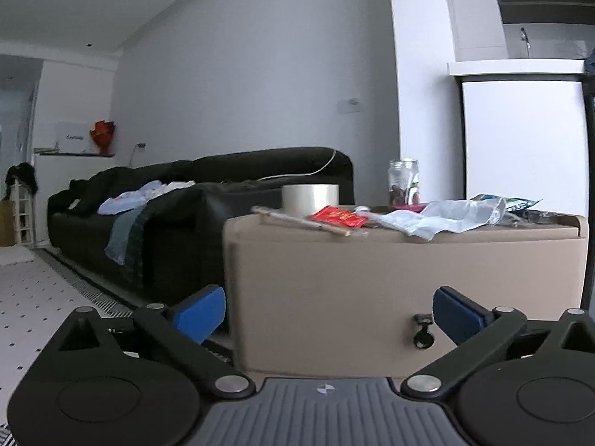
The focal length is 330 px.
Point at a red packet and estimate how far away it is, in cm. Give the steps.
Position in the image: (334, 216)
Opposite edges: (317, 212), (365, 222)
Size in the image = √((365 - 317)² + (222 - 212)²) = 49 px
Physical size ≈ 5.7 cm
Distance from the camera = focal length × physical size / size in the image = 330 × 5.7 / 49 = 38.4 cm
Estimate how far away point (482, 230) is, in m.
0.316
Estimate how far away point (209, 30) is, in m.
2.357
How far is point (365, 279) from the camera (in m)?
0.316
